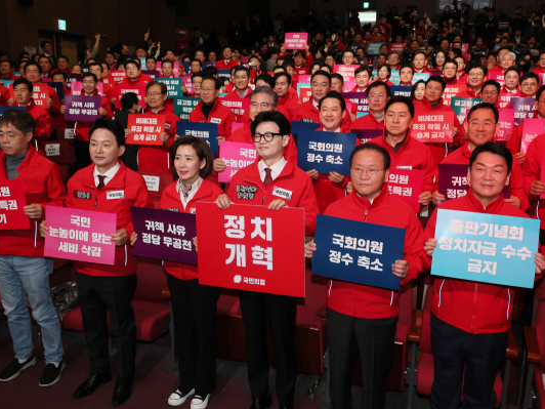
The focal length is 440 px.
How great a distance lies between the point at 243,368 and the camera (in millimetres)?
3666

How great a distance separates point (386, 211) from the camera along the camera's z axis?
2.49m

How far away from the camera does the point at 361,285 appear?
2468mm

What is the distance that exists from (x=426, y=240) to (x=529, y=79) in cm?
473

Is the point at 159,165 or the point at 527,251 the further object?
the point at 159,165

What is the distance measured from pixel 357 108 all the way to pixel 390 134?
2.78 meters

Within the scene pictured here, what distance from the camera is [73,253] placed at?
2999 mm

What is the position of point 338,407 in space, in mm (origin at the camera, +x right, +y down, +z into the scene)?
(391, 1201, 2638)

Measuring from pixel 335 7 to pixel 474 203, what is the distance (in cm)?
2436

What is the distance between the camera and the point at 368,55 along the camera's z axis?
14098 millimetres

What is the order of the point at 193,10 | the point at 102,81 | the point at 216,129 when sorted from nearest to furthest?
1. the point at 216,129
2. the point at 102,81
3. the point at 193,10

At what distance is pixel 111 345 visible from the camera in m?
3.87

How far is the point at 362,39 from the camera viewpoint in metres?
16.1

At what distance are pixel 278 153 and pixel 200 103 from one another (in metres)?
3.28

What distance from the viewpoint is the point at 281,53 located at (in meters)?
13.5

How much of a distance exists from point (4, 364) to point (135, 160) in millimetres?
2821

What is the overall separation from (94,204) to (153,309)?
3.78 ft

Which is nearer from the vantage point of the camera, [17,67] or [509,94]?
[509,94]

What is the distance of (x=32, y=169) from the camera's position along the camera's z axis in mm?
3251

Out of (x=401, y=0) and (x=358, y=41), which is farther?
(x=401, y=0)

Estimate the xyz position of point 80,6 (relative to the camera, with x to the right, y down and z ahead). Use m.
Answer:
(-6.51, -6.70, 15.09)

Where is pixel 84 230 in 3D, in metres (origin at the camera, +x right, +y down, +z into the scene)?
(-1.25, 0.17, 2.96)

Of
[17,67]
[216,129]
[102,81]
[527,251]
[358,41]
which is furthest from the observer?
[358,41]
